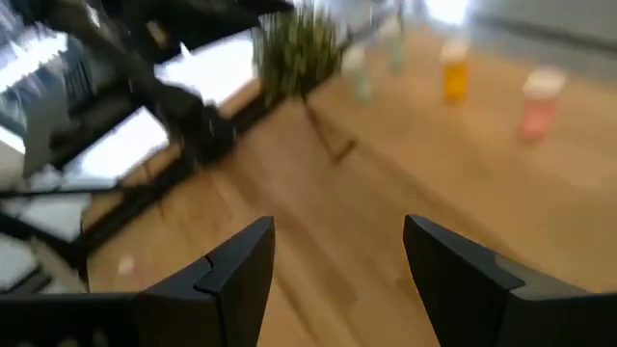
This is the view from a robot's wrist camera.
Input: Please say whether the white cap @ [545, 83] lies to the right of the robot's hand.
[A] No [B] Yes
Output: B
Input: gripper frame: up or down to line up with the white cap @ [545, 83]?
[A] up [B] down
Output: A
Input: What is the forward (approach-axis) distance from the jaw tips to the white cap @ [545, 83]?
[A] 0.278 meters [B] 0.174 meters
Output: B
